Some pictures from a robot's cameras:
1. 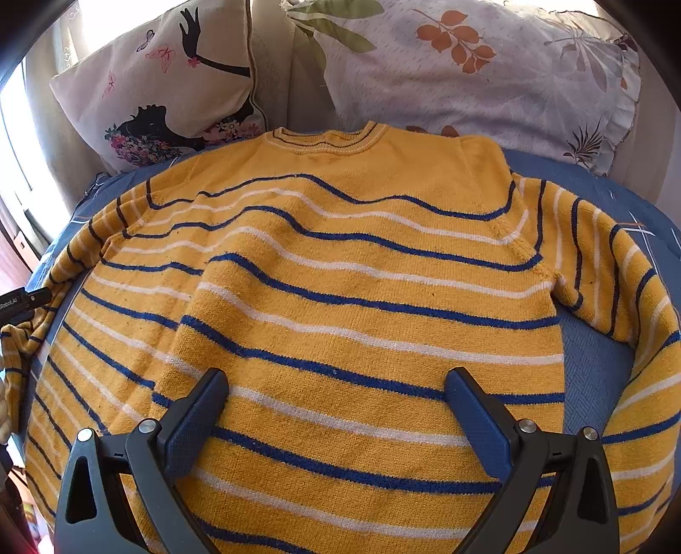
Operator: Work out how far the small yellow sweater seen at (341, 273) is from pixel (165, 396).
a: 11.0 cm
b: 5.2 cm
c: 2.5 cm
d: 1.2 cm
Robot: a: 11.0 cm
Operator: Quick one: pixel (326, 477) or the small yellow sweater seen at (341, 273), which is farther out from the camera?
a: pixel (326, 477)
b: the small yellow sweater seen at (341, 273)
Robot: b: the small yellow sweater seen at (341, 273)
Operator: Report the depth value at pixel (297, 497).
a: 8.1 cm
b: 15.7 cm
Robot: a: 8.1 cm
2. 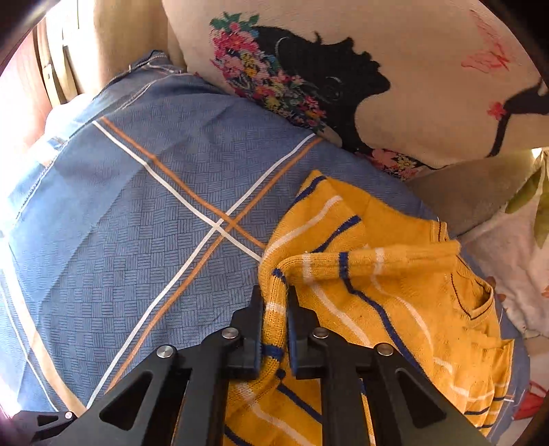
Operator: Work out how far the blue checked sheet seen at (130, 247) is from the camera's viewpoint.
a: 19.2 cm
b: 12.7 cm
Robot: b: 12.7 cm
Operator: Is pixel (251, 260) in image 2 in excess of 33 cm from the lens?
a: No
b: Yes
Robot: a: No
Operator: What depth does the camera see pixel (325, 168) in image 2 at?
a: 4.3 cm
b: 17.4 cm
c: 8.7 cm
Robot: b: 17.4 cm
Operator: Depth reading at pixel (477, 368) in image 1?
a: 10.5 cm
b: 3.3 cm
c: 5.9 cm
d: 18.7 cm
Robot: a: 10.5 cm
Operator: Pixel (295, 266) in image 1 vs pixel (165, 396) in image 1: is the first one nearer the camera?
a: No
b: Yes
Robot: a: No
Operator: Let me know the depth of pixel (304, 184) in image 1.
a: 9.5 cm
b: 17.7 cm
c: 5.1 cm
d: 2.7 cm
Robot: b: 17.7 cm
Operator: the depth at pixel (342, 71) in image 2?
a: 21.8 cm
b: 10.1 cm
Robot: b: 10.1 cm
